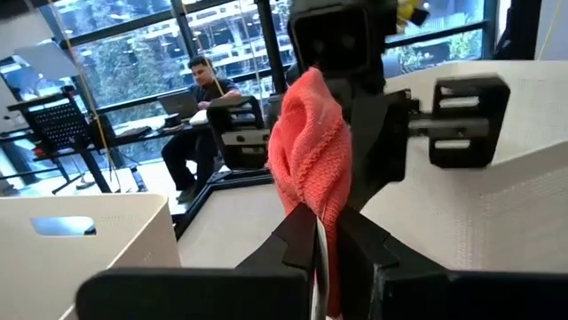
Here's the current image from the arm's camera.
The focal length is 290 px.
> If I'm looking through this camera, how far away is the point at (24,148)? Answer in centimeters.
From the viewpoint of this photo, the point at (24,148) is 318.1 cm away.
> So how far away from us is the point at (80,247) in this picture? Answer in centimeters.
In this image, the depth of the point at (80,247) is roughly 33.3 cm.
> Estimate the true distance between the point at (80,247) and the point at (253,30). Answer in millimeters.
The distance separating the point at (80,247) and the point at (253,30) is roughly 3300 mm.
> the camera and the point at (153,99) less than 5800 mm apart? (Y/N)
Y
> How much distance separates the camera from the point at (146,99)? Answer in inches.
From the viewpoint of this photo, the point at (146,99) is 133.6 in away.
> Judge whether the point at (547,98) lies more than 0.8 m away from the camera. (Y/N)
N
